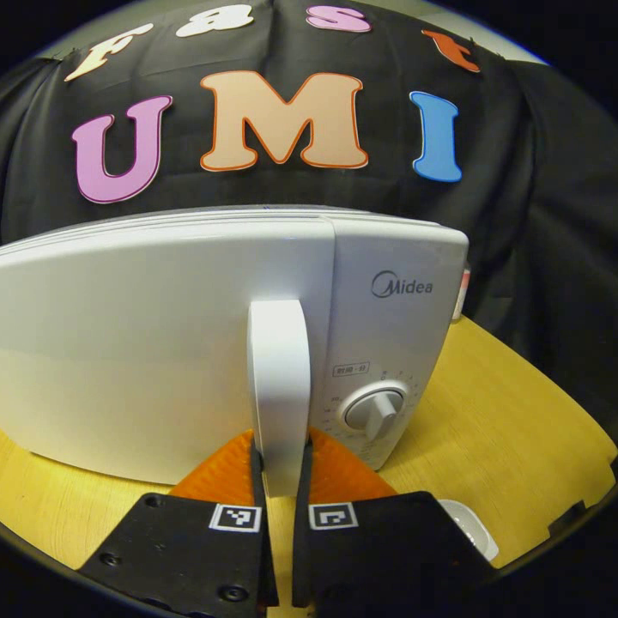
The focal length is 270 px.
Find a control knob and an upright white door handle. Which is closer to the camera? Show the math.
Control knob: at (376, 410), depth ≈ 13.5 cm
Upright white door handle: at (279, 378), depth ≈ 9.0 cm
Compare the depths: 9.0 < 13.5
Closer: upright white door handle
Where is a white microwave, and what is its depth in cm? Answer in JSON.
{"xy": [137, 343], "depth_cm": 11.0}
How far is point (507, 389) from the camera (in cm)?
30.0
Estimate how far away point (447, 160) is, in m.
0.44
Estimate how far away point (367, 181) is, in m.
0.49
